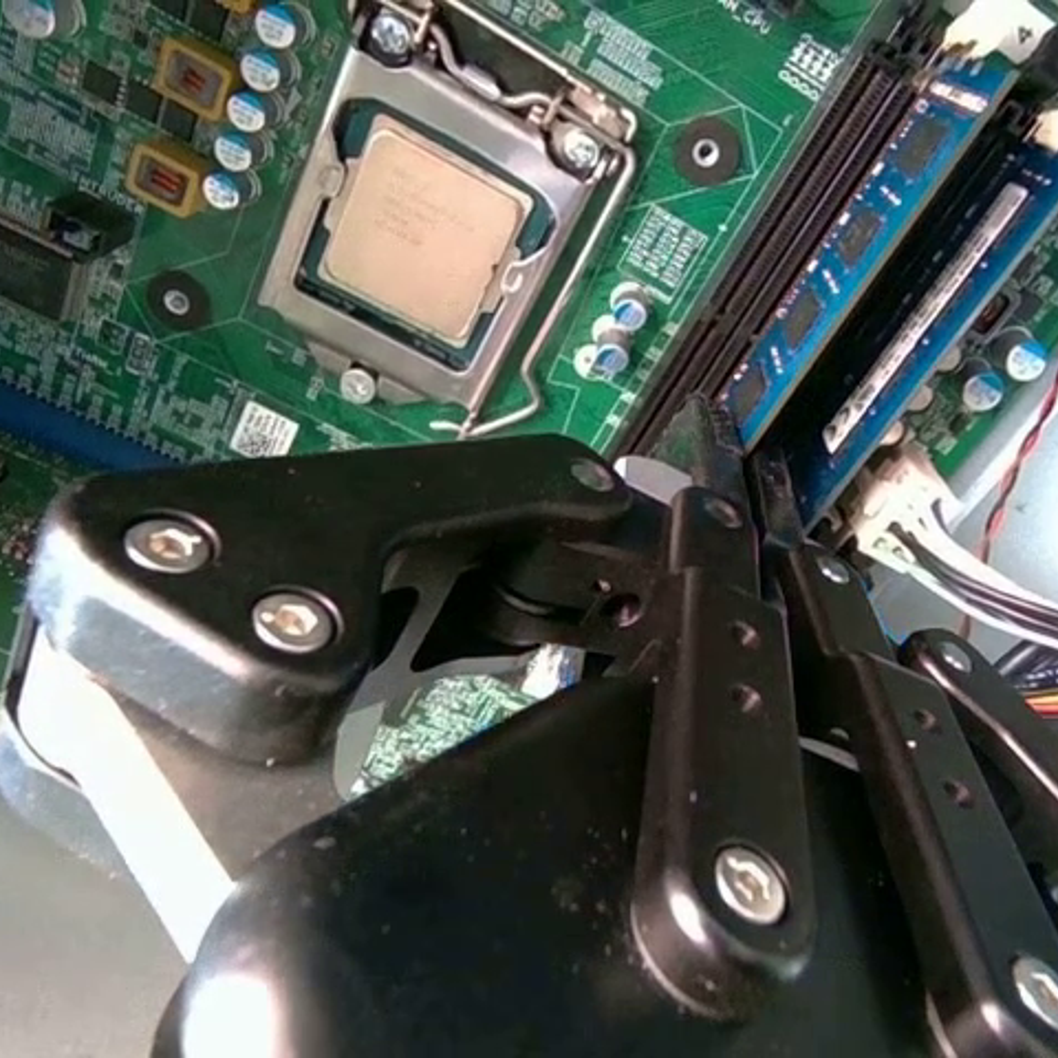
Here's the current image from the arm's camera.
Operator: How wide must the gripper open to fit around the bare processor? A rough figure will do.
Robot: 3 cm.
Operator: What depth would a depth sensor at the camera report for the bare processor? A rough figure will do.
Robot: 16 cm.
